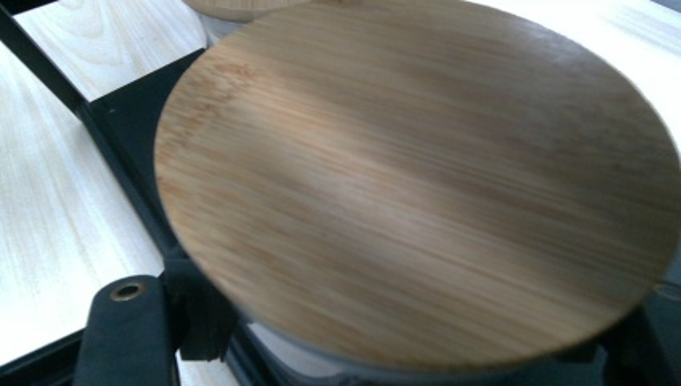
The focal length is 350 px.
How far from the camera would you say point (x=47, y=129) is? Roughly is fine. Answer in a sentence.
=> The distance between the camera and point (x=47, y=129) comes out to 21 centimeters.
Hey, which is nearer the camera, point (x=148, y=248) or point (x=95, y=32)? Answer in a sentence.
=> In this photo, of point (x=148, y=248) and point (x=95, y=32), the one closer to the camera is point (x=148, y=248).
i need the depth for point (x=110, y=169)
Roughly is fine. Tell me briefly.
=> The picture puts point (x=110, y=169) at a depth of 19 centimeters.
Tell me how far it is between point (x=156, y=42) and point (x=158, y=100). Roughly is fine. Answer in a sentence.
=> A straight line from point (x=156, y=42) to point (x=158, y=100) would be 8 centimeters long.
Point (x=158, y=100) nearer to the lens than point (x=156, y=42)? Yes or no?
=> Yes
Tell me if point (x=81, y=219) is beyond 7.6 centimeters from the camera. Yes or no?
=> Yes
